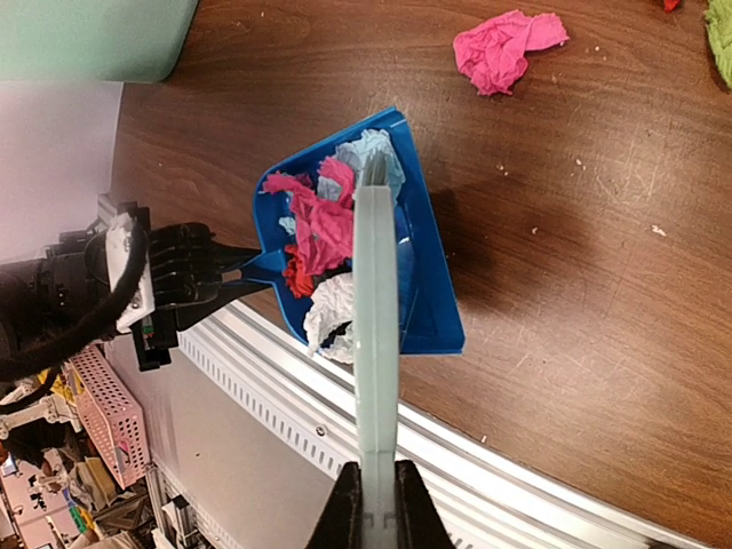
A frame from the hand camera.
**Seen from the camera, which is farther off, the mint-green bin at pixel (93, 34) or the blue dustpan at pixel (426, 292)?**
mint-green bin

**Seen from the camera, which is farther off, the pale green brush at pixel (376, 321) or pixel (94, 138)?**
pixel (94, 138)

**Seen from the camera, which is farther off, pixel (317, 359) or pixel (389, 262)?**
pixel (317, 359)

**Seen from the camera, which is farther off, pixel (191, 89) or pixel (366, 136)?**
pixel (191, 89)

**Seen from the camera, which is farther off, pixel (525, 189) or pixel (129, 426)?**
pixel (129, 426)

**I want to know how far the pale green brush at pixel (376, 321) is from the blue dustpan at pixel (426, 292). [mm]**
123

